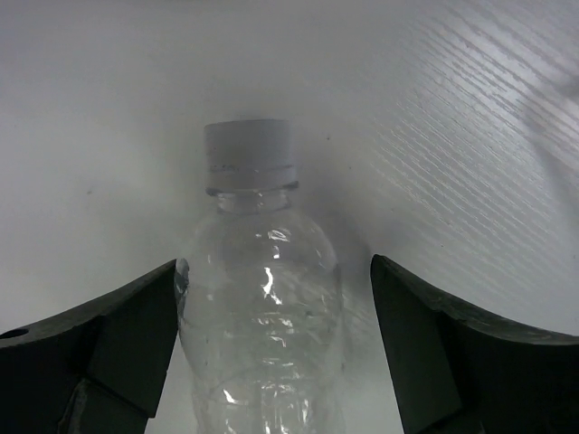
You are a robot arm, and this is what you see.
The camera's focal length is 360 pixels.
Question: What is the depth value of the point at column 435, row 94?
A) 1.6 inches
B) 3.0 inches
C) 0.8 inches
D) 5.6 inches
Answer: D

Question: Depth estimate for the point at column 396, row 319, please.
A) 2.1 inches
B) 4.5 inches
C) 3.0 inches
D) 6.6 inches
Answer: B

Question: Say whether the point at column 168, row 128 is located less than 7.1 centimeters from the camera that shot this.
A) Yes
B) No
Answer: B

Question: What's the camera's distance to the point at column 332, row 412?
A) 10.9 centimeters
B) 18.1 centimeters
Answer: B

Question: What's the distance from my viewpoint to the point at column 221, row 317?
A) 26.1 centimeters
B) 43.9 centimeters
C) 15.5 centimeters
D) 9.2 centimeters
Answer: C

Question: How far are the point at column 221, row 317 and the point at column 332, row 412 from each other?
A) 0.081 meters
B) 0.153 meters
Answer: A

